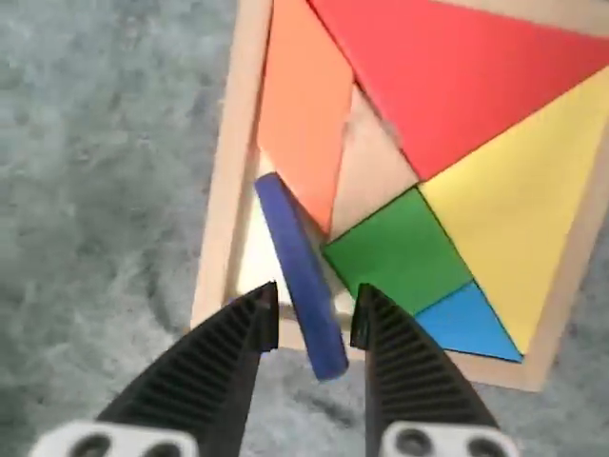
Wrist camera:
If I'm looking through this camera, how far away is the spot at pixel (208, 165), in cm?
Around 14.5 cm
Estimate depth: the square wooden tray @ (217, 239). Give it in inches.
Around 5.7 in
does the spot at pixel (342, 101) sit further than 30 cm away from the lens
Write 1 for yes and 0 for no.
0
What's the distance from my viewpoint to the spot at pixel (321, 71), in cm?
Around 13.3 cm
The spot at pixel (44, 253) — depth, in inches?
Around 6.0 in
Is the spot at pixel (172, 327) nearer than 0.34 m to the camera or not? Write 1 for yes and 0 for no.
1
